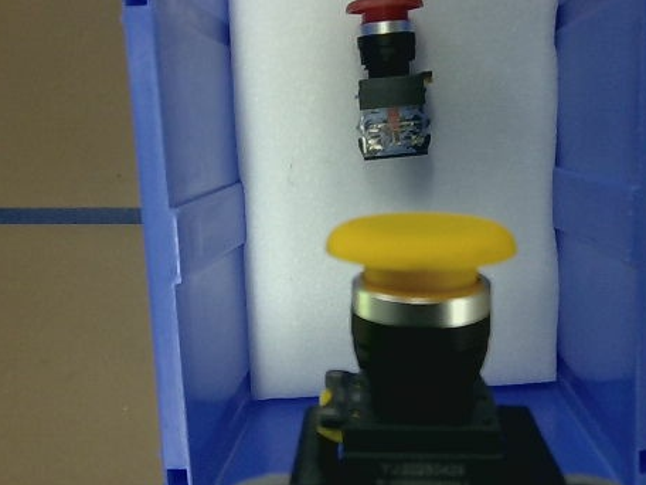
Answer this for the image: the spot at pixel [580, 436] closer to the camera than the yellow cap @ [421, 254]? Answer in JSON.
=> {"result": false}
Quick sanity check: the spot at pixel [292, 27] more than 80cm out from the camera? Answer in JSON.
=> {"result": false}
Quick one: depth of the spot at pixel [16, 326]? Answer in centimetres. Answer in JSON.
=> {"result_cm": 41.4}
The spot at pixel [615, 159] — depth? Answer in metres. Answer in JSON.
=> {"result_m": 0.267}
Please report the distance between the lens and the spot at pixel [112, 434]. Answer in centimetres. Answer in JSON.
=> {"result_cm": 42.1}
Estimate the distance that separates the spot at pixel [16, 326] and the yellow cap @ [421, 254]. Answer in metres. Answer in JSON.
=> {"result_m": 0.338}
